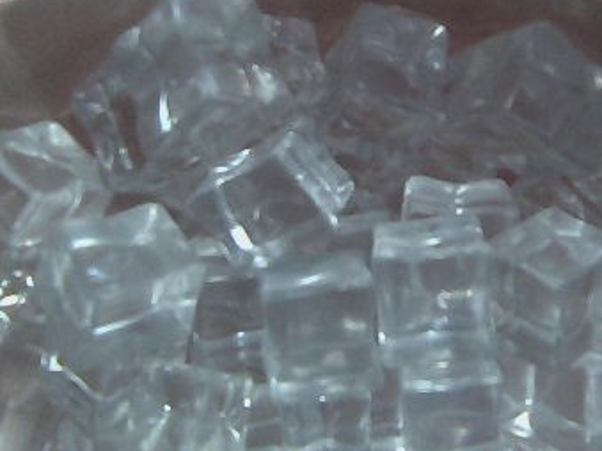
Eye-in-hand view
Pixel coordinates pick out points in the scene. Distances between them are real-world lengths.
Find the distance between the point at column 418, row 100 and the point at column 183, row 306. -> My estimate is 2.4 inches.
Along the viewing direction, how far away is the point at column 372, row 308? -> 6.3 inches, roughly.
Distance of the point at column 418, row 100 from the lens? -> 6.2 inches from the camera.
